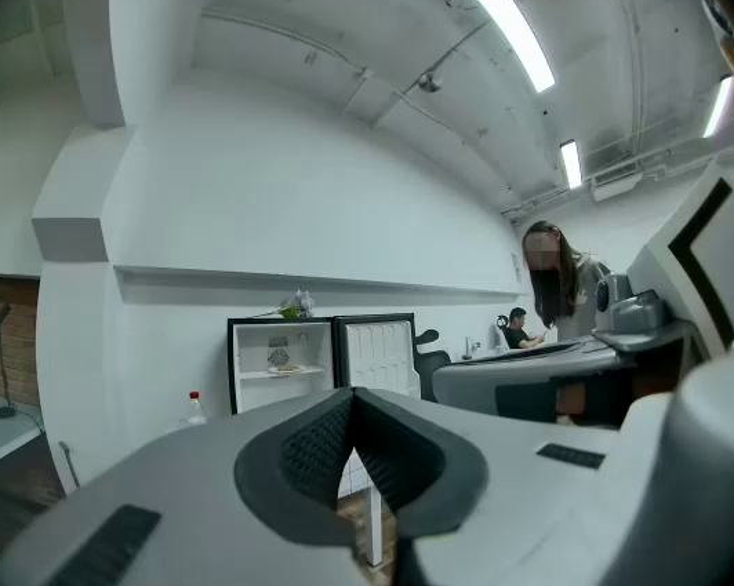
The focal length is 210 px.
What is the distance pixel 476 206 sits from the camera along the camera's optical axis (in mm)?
2895

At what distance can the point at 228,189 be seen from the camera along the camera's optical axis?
0.860 m

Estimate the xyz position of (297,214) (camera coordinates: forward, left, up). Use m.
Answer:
(1.089, 0.389, 0.447)

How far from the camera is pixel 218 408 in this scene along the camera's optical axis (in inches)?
30.93

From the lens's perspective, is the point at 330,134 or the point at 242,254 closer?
the point at 242,254

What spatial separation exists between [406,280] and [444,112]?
196.1 centimetres

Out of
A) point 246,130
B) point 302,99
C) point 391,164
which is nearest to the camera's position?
point 246,130

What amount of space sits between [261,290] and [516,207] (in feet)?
15.154

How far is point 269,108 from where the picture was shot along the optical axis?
1070mm

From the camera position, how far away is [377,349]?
879 millimetres

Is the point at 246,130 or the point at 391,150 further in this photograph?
the point at 391,150

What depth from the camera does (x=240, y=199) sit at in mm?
896

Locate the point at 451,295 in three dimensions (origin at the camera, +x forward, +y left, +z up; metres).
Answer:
(2.174, -0.911, -0.031)

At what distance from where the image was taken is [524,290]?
3789 mm

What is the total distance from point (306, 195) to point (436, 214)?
1429mm

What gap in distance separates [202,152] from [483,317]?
3.216 metres

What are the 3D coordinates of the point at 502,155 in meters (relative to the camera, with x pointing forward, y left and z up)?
(2.394, -1.976, 1.944)

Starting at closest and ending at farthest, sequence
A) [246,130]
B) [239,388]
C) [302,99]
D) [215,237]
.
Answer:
[239,388] < [215,237] < [246,130] < [302,99]

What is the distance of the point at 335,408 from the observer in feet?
0.290

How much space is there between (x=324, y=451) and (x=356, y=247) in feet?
4.225

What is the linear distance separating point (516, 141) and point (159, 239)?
12.311 feet

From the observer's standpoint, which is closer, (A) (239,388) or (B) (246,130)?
(A) (239,388)

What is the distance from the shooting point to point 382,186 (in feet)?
5.254
